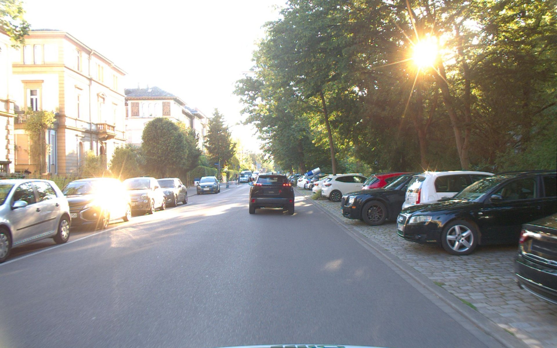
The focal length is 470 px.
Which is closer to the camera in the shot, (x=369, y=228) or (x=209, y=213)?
(x=369, y=228)

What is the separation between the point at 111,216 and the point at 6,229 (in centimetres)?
596

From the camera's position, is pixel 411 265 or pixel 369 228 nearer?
pixel 411 265

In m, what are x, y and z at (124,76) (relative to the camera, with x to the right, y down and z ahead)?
(-18.05, -10.28, 53.24)

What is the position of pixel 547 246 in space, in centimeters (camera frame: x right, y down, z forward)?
(266, 72, 471)

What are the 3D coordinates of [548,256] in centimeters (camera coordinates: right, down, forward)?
(264, 81, 467)

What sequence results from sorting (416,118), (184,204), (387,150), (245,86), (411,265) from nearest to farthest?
(411,265), (184,204), (416,118), (387,150), (245,86)

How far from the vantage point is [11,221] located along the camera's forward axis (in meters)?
8.72

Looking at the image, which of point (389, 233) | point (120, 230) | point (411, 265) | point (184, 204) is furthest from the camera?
point (184, 204)

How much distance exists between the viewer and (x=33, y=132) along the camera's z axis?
36268 mm

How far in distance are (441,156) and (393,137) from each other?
3.46 meters

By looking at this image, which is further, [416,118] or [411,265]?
[416,118]

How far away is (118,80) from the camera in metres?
51.4

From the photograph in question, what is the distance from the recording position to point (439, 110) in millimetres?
25871

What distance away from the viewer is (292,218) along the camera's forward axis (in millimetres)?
15734

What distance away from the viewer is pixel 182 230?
11.9 m

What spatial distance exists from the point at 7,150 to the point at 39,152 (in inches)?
250

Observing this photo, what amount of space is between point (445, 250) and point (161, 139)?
36357mm

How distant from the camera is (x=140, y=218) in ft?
53.8

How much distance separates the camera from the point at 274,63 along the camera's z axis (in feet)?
67.4

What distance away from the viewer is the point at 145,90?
77.3 m

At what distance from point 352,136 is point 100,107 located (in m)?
27.6

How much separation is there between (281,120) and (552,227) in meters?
50.4
